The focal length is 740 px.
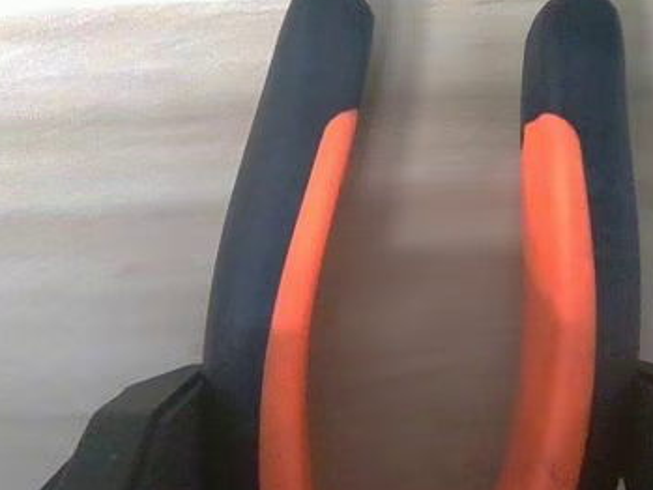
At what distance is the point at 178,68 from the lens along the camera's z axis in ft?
0.388

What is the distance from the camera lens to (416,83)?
0.119 m

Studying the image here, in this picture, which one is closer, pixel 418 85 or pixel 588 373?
pixel 588 373

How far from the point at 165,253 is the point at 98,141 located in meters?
0.021

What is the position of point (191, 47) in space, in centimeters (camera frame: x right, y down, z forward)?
(-2.1, -3.1, 11.9)

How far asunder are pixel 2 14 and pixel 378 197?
68 mm

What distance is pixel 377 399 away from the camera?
0.103 meters

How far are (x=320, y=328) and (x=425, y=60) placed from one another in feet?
0.155

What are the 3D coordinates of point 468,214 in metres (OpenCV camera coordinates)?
(0.021, -0.005, 0.111)

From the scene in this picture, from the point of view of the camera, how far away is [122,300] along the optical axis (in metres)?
0.110

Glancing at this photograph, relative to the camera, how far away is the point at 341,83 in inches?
4.06

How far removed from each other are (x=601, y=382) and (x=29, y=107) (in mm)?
93

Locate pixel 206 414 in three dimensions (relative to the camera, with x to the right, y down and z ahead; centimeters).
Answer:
(-1.5, 2.1, 8.8)

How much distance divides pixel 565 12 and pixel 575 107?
0.053 feet

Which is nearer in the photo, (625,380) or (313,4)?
(625,380)

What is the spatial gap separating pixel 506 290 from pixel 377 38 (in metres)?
0.045

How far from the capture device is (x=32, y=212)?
0.114 metres

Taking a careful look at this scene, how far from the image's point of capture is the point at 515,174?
0.373 ft

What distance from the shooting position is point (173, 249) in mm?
112

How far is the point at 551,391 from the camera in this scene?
0.087 meters
